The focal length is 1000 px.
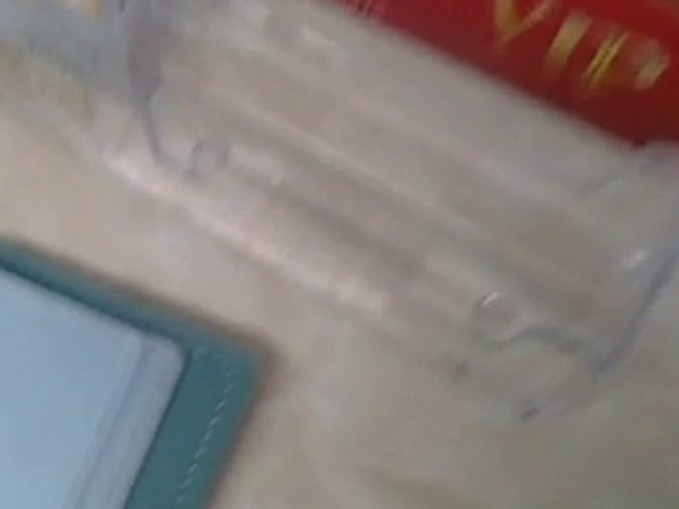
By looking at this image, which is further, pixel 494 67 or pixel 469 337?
pixel 469 337

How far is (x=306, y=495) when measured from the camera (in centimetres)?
18.3

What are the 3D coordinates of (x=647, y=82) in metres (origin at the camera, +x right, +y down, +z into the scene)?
(0.045, -0.026, 0.153)

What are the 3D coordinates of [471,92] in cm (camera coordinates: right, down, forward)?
(2.6, -3.2, 20.2)

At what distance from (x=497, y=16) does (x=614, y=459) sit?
0.268 ft

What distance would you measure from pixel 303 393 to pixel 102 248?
48 millimetres

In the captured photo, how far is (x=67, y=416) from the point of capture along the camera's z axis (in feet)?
0.571

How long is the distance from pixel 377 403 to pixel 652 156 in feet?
0.210

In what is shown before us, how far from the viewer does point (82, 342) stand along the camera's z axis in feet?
0.583

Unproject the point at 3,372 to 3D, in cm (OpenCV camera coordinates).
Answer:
(-6.1, 2.1, 17.6)

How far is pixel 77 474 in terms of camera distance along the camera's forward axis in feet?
0.563

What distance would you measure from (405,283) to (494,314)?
17 millimetres

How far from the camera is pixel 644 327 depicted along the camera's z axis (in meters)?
0.192

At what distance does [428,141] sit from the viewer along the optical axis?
0.200 m

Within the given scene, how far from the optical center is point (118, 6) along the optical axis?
17.5 cm

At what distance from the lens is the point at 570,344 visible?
0.191 m

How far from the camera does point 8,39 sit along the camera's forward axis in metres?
0.204

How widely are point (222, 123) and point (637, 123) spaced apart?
7.9 cm
